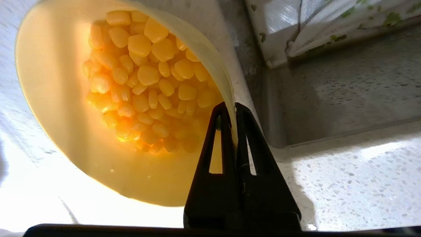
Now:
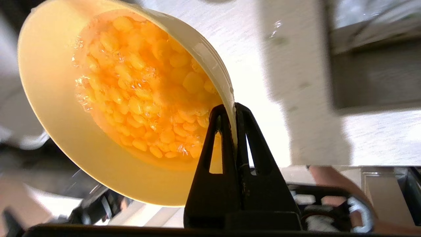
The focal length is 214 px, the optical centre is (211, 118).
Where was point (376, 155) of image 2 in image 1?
[348, 216]
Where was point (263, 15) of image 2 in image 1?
out of view
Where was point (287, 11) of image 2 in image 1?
out of view
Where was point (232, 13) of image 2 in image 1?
out of view
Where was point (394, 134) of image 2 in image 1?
[371, 181]
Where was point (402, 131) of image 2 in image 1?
[382, 175]
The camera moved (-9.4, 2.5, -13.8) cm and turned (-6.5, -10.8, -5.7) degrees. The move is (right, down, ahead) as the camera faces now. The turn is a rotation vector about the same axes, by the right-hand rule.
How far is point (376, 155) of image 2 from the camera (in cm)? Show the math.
Same point in image 1: (348, 216)
Lens distortion: small
Without the rotation = (348, 216) rotated by (6.5, 10.8, 5.7) degrees = (393, 216)
Parallax in y = 216 − 155 = 61 px
Pixels from centre = 216 − 118 = 98 px
Depth = (focal length × move down − pixels from centre × move ahead) / parallax = (214 × 2.5 − 98 × (-13.8)) / 61 = (535 − (-1352.4)) / 61 = 1887.4 / 61 = 30.9 cm
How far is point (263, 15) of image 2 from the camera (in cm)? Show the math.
Same point in image 1: out of view, so can't triangulate
Depth ≈ 27.0 cm
